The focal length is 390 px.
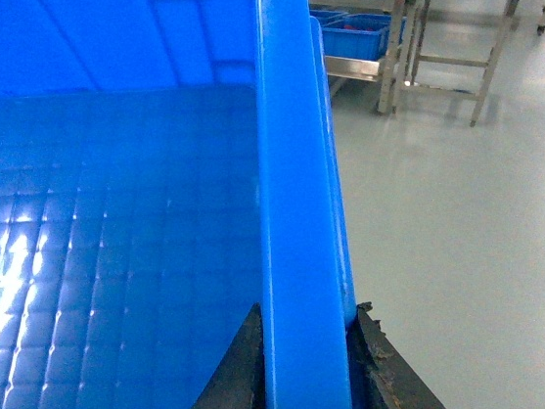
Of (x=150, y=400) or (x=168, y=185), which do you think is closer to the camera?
(x=150, y=400)

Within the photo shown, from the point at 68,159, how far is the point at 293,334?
0.870 feet

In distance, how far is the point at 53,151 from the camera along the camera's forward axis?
287 millimetres

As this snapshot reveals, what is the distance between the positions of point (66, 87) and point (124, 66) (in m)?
0.055

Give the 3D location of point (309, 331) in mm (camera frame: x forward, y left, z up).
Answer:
(74, -7, -24)

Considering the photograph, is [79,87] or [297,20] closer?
[297,20]

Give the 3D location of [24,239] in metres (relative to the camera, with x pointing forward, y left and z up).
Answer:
(0.259, 0.167, -0.023)

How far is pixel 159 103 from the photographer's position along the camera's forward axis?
296 millimetres

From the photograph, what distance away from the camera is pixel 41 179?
27.8 cm

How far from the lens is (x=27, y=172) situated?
0.922 feet

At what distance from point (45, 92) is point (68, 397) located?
0.218m

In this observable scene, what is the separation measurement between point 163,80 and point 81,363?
0.650 ft

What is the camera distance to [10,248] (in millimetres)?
257

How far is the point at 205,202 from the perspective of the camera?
264 mm

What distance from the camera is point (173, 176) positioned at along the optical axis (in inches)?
10.75

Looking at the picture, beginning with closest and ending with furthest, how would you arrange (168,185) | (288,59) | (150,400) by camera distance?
(288,59) < (150,400) < (168,185)

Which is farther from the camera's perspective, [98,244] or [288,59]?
[98,244]

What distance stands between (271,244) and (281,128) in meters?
0.028

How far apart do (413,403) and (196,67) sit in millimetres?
261

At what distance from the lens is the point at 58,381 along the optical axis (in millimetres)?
217

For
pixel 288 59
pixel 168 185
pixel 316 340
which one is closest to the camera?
pixel 316 340

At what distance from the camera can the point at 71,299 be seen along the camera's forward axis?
239 mm

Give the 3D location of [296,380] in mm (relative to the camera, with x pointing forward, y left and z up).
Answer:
(70, -4, -32)
